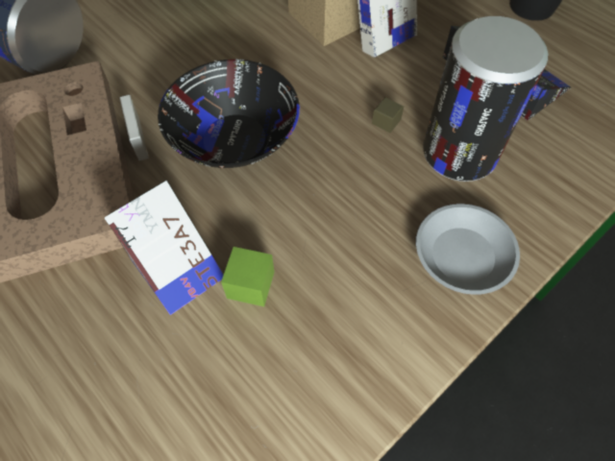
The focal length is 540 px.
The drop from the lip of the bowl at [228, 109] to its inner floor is 3.8 cm.
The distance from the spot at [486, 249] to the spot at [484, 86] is 12.9 cm.
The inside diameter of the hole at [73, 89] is 1.7 cm.
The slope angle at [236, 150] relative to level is 0 degrees.
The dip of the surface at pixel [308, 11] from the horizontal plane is 90 degrees.
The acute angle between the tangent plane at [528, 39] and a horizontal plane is 0 degrees.
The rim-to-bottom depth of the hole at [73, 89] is 0.8 cm.
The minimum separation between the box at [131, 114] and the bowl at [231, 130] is 2.1 cm.
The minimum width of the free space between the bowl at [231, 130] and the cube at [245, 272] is 6.8 cm.
